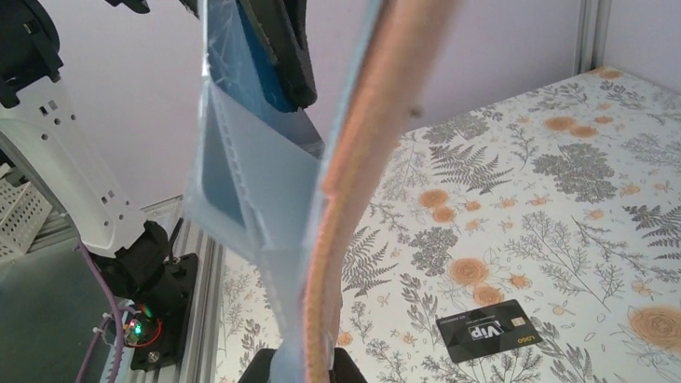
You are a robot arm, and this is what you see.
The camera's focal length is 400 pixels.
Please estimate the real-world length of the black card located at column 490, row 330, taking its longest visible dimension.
roughly 3.3 inches
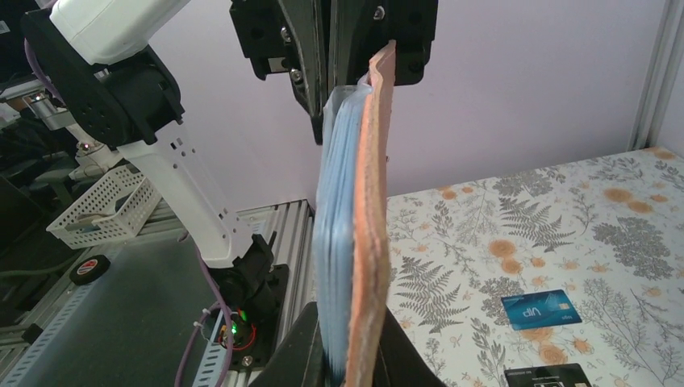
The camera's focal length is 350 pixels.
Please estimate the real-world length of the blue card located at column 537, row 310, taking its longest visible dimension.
roughly 3.4 inches
